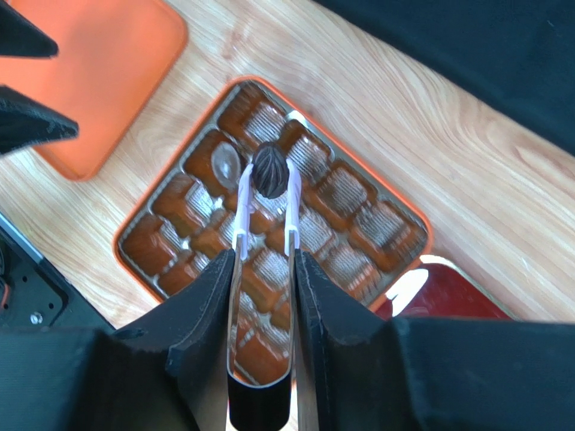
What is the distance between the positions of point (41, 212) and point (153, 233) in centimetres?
15.5

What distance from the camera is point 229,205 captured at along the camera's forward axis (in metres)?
0.31

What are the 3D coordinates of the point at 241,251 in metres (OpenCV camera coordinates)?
(-0.017, 0.013, 0.140)

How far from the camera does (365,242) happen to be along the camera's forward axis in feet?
0.99

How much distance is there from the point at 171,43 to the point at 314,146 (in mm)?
163

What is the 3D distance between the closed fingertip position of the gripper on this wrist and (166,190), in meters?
0.17

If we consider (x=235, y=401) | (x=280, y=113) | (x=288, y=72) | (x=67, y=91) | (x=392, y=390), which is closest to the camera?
(x=392, y=390)

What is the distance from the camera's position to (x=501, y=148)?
30.2cm

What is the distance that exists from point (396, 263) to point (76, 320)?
0.32 metres

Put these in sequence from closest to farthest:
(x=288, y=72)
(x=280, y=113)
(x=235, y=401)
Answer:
1. (x=235, y=401)
2. (x=280, y=113)
3. (x=288, y=72)

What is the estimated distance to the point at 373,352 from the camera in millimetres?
43

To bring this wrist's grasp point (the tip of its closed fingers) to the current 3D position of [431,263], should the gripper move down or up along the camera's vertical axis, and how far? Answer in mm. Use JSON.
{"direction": "down", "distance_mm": 22}

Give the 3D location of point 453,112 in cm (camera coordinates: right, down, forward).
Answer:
(12.8, -8.0, 30.5)

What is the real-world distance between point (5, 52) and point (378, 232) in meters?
0.30

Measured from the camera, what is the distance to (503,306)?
0.31 meters

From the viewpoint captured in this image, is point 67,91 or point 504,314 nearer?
point 504,314

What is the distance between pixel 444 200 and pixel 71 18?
1.226 feet

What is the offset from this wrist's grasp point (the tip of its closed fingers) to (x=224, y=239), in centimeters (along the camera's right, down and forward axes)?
(-4.1, 0.3, 16.5)

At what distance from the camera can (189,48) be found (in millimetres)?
335

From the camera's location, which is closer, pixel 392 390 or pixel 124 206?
pixel 392 390

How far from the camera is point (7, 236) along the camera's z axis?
0.38 metres

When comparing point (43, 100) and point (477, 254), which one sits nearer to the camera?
point (477, 254)

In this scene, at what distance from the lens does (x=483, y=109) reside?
0.30 meters

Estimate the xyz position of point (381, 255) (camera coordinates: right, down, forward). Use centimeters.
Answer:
(7.2, 3.1, 30.3)

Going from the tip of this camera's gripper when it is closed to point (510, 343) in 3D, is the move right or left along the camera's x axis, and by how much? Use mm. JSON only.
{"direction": "right", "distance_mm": 29}

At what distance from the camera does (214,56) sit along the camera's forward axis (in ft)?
1.09

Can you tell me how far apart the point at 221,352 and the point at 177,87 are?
290mm
